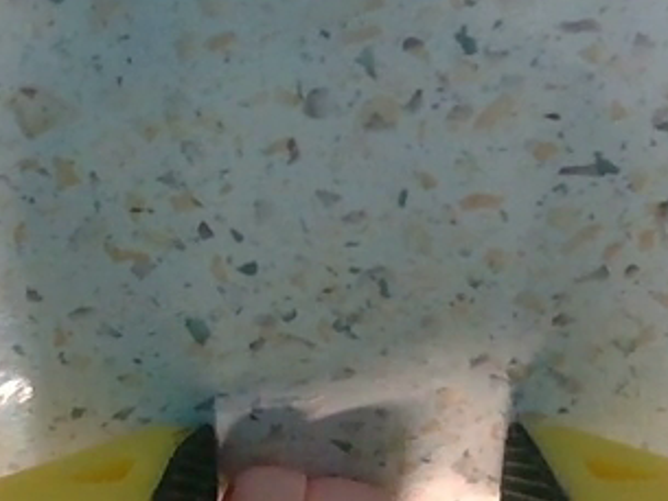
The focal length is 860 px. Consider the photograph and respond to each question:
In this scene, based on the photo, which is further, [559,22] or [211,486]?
[211,486]

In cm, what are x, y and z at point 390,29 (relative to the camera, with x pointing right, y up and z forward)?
(0.5, 2.0, 7.4)

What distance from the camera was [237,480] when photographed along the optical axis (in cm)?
9.5

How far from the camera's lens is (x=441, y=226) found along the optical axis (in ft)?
0.273

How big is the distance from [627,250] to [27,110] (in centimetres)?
5.9

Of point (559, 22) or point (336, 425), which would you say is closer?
point (559, 22)

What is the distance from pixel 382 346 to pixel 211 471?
2.3 centimetres

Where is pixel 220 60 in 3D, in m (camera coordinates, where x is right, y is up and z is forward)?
(-0.010, 0.017, 0.075)

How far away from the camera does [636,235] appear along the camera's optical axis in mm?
84

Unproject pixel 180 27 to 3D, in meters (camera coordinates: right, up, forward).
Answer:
(-0.013, 0.020, 0.074)

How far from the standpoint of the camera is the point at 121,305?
3.42 inches

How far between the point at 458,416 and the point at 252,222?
0.032m

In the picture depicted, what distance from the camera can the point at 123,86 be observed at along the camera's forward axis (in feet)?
0.249

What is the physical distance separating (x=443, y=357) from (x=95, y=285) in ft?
0.118

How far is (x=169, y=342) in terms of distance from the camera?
3.50 inches

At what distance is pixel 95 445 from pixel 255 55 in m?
0.047

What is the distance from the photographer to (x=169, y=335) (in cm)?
8.9

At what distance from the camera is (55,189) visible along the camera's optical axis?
81 mm

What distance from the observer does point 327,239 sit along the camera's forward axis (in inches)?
3.30
